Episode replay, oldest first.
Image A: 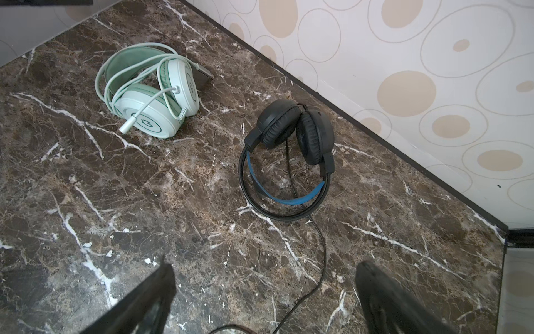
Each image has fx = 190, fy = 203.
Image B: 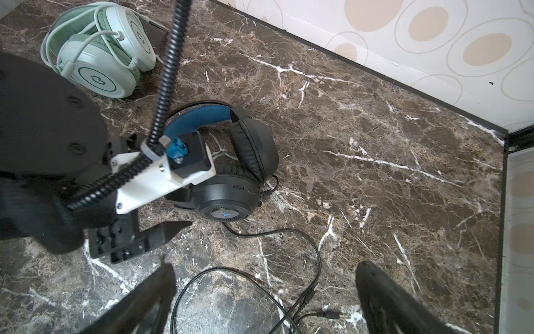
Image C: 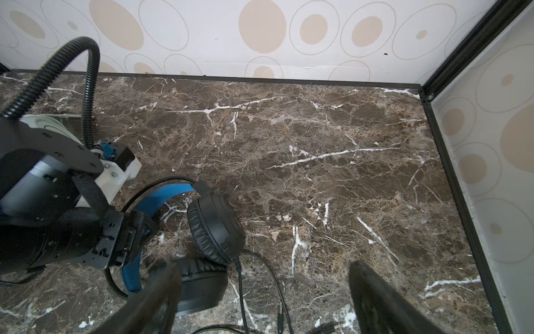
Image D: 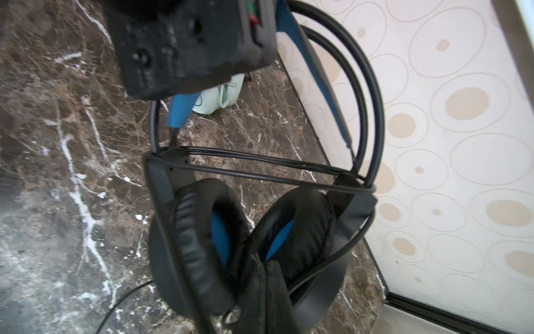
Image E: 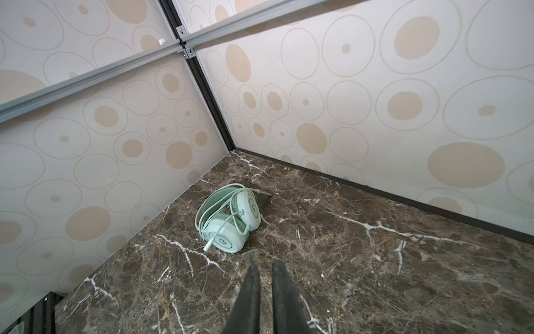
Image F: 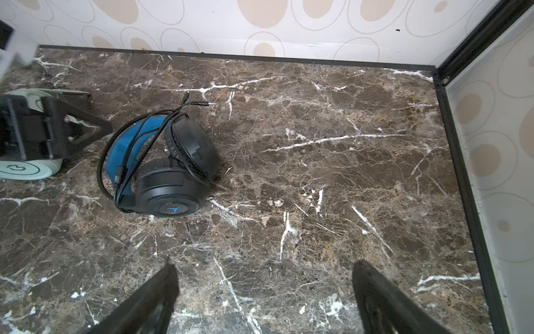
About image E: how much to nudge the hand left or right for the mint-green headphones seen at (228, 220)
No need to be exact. 3 in to the left, roughly.
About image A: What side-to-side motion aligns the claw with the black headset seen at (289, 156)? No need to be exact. Looks like 2 in to the right.
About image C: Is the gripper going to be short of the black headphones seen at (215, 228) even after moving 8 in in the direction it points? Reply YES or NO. NO
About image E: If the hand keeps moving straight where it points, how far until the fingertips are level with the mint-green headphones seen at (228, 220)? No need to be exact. Roughly 11 in ahead of the tips.
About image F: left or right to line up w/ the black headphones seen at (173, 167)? Left, as far as I can tell.
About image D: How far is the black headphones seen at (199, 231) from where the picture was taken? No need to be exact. Around 5 in.
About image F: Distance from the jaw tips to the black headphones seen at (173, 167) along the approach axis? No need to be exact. About 7 in, forward only.
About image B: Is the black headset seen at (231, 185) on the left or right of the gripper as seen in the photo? Left, that's it.
